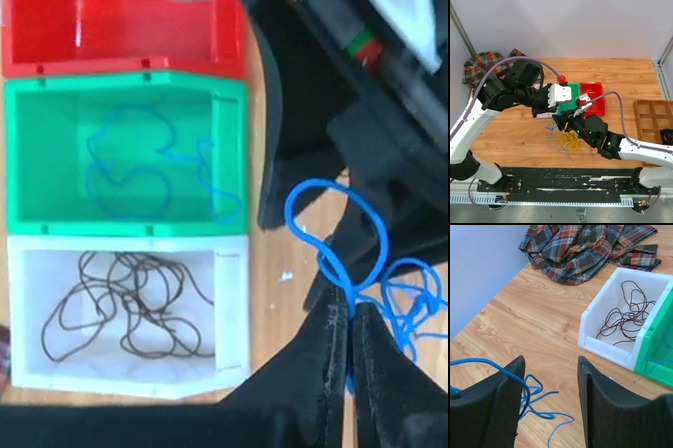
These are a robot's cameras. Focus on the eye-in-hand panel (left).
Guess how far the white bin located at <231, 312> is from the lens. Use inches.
19.1 inches
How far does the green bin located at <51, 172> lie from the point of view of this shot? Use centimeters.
54.2 centimeters
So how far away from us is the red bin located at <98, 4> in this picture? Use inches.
22.2 inches
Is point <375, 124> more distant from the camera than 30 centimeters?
No
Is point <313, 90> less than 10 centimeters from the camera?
No
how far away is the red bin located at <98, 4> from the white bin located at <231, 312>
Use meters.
0.296 meters
